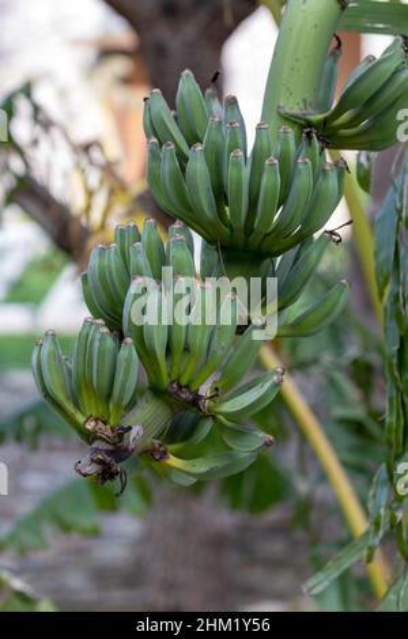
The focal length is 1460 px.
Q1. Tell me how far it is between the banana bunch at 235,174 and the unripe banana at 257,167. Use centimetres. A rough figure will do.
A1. roughly 4 cm

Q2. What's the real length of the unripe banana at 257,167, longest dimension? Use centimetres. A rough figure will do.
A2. roughly 13 cm

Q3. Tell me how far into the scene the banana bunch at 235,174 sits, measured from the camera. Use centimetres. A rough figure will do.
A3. roughly 183 cm

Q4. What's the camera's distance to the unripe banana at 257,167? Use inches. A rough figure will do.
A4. roughly 73 in

